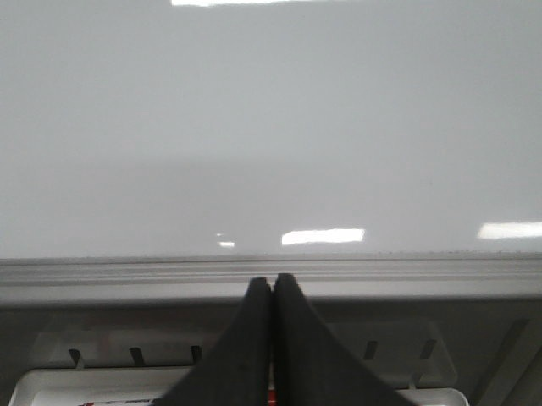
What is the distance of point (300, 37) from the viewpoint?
0.196 m

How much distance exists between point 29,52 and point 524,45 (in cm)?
23.3

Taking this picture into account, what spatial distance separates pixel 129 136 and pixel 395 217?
13.0 centimetres

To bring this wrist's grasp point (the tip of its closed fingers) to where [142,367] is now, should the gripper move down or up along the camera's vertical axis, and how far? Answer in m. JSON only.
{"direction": "down", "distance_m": 0.095}

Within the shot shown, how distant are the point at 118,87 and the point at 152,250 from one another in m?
0.077

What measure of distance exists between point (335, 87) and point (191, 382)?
0.519 feet

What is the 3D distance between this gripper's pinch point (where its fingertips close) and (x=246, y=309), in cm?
2.6

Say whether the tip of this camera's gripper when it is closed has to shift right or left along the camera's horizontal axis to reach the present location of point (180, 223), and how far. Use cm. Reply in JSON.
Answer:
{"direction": "left", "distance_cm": 4.4}

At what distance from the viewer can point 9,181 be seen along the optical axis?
0.624 feet

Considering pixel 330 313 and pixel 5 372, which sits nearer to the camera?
pixel 330 313

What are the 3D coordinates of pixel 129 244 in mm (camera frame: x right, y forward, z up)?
(-66, 190, -23)

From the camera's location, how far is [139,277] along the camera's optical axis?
0.185 m

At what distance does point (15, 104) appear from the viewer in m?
0.191

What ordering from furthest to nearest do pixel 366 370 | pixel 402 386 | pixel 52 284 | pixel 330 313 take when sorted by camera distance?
pixel 402 386, pixel 330 313, pixel 52 284, pixel 366 370

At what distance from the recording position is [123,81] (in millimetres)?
193

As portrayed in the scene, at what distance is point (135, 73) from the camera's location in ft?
0.634

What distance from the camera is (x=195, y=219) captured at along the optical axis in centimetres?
19.3

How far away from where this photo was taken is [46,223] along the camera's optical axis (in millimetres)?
190

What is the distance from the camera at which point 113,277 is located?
0.605ft

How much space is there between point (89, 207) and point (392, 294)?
0.145 meters

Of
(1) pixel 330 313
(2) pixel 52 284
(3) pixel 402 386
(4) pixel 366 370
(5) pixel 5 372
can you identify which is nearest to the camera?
(4) pixel 366 370

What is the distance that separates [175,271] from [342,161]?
93mm

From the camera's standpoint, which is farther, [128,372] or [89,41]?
[128,372]

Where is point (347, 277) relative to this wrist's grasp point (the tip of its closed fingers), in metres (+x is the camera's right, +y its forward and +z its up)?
(0.034, 0.077, -0.007)

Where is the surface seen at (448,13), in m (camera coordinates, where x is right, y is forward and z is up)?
(0.083, 0.199, 0.086)

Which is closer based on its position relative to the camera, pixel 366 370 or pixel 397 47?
pixel 366 370

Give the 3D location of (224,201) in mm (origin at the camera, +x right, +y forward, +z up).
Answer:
(-23, 194, -4)
